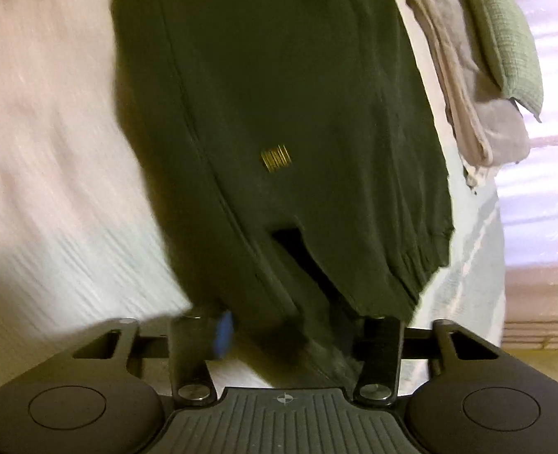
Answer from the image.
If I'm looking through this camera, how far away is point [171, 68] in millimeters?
129 mm
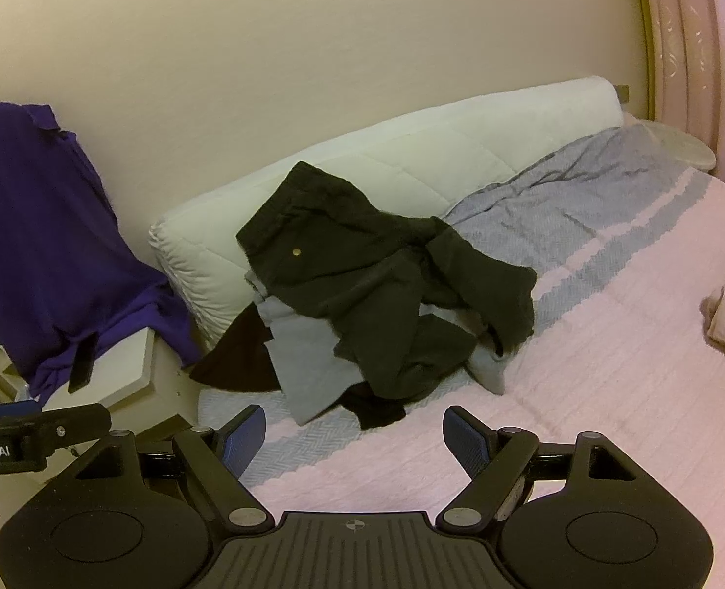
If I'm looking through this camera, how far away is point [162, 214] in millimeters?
689 mm
